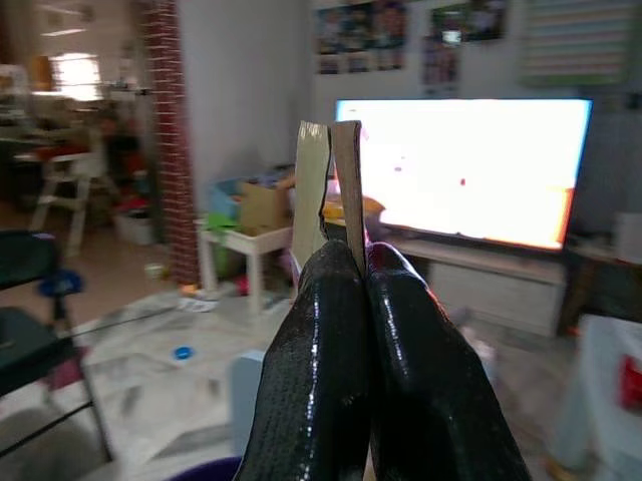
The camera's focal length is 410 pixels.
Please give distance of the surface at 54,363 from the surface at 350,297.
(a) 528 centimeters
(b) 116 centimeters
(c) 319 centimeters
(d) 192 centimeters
(b) 116 centimeters
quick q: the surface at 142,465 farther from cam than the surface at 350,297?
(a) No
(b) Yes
(b) Yes
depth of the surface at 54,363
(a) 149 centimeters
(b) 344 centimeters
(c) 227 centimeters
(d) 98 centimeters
(d) 98 centimeters
